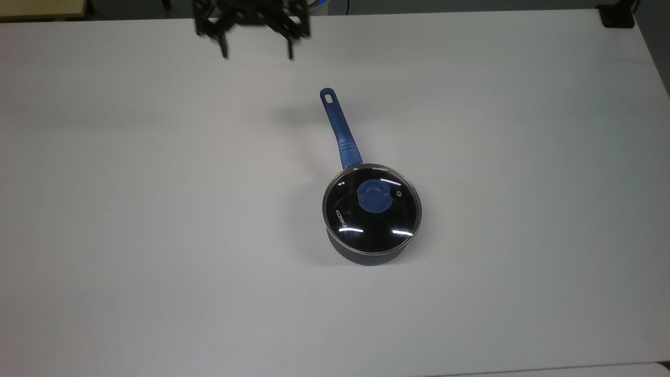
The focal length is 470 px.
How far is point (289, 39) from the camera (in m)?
0.63
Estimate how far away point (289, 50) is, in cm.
65.3
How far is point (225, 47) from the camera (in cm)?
65.4
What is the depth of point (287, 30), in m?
0.62
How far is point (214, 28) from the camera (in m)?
0.62
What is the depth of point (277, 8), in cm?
58.7
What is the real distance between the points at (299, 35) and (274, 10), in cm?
5.5
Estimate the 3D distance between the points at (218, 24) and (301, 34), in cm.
11.4
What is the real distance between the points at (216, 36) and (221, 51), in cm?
3.0
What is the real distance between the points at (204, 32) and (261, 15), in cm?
8.9
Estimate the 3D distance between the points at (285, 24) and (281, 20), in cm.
0.7
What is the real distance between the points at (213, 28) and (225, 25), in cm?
3.1
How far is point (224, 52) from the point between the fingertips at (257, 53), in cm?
4.7
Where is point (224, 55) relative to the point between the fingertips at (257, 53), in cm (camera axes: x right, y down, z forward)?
-4.5, 0.6, -1.3
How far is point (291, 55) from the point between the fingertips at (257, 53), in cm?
5.1
